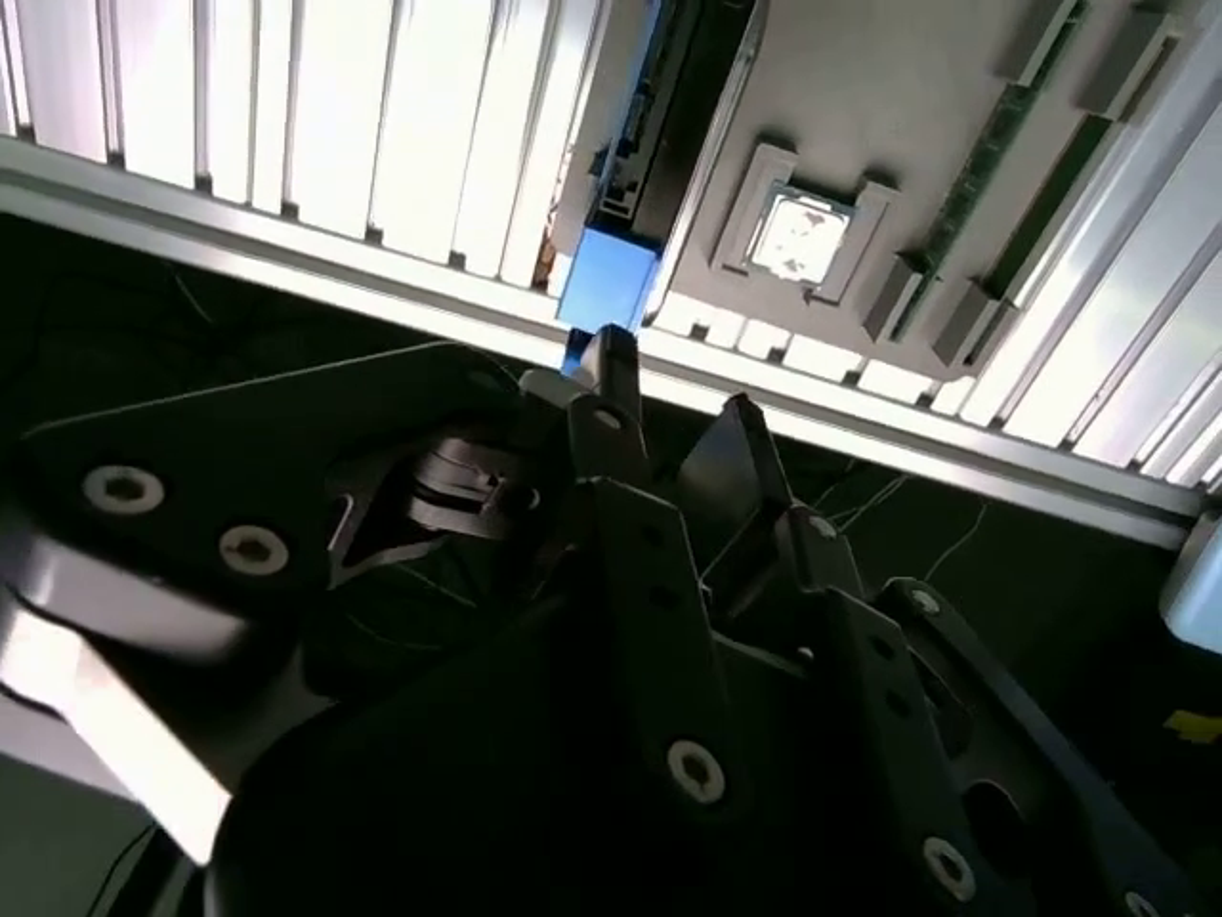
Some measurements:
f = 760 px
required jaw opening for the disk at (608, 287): 2 cm
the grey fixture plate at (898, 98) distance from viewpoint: 30 cm
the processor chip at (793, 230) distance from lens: 32 cm
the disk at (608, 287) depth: 19 cm
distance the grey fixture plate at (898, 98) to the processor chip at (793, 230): 6 cm
